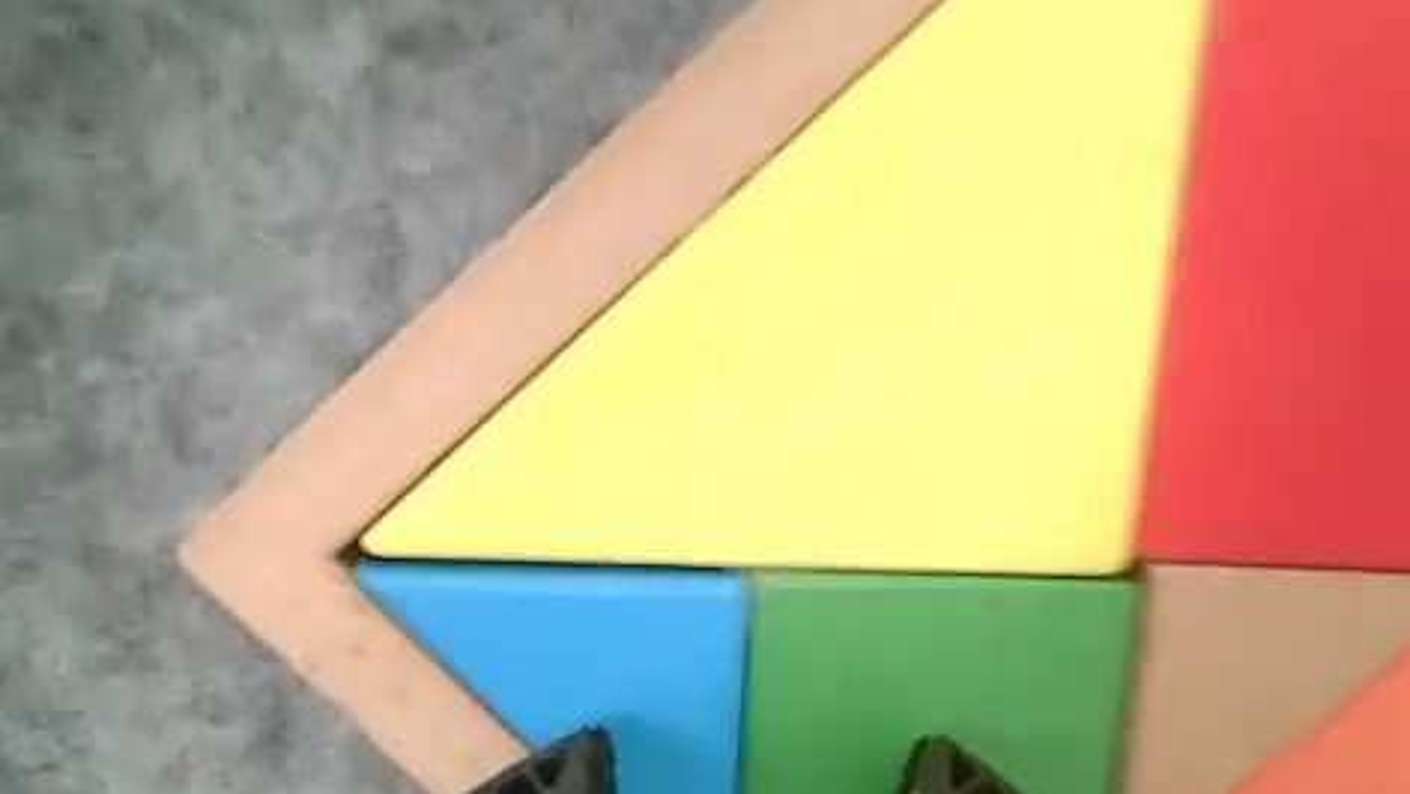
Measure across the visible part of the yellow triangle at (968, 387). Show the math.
Real size ≈ 5.0 cm
Opposite edges: (766, 167), (1126, 559)
Size in pixels = sqrt((1126 - 766)^2 + (559 - 167)^2) = 532 px
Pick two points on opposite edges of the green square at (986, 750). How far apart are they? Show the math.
Real size ≈ 3.8 cm
Opposite edges: (744, 745), (1118, 754)
Size in pixels = sqrt((1118 - 744)^2 + (754 - 745)^2) = 374 px
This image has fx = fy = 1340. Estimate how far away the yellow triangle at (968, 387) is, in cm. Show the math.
Distance from the camera = focal length * real size / size in pixels = 1340 * 5.0 / 532 = 12.6 cm
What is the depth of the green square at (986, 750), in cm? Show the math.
Distance from the camera = focal length * real size / size in pixels = 1340 * 3.8 / 374 = 13.6 cm
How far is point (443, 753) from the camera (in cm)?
12.9
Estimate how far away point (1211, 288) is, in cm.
12.3
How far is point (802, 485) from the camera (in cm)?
12.5
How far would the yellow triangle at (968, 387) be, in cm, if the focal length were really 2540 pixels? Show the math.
Distance from the camera = focal length * real size / size in pixels = 2540 * 5.0 / 532 = 23.9 cm
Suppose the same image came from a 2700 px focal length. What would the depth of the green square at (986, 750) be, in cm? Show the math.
Distance from the camera = focal length * real size / size in pixels = 2700 * 3.8 / 374 = 27.4 cm
